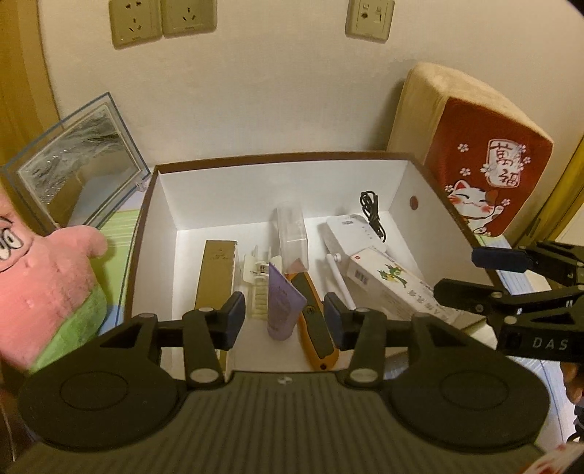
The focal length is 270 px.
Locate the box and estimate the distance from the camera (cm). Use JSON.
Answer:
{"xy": [161, 204], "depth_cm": 30.3}

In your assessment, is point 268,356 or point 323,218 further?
point 323,218

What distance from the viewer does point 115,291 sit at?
11.88 inches

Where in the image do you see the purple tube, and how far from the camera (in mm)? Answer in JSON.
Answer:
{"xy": [283, 303], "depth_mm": 225}

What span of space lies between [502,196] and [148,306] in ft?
1.680

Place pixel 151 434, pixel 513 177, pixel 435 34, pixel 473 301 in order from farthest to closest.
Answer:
pixel 435 34, pixel 513 177, pixel 473 301, pixel 151 434

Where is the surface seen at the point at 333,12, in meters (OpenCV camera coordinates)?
(0.079, -0.358, 0.331)

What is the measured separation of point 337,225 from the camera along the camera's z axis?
1.151 ft

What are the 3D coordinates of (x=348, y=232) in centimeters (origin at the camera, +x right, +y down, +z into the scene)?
(8.2, 0.1, 34.0)

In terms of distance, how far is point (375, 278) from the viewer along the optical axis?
0.832ft

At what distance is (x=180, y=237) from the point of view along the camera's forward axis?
367 mm

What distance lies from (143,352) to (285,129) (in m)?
0.483

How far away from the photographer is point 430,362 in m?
0.060

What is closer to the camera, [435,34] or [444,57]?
[435,34]

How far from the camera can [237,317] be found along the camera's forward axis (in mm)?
122

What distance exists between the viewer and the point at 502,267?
0.523 ft

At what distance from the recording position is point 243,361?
264 mm

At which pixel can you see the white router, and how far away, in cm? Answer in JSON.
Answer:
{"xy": [347, 229], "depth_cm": 34.3}

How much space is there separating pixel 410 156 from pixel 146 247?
35.0 centimetres

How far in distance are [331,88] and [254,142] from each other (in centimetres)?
17.6
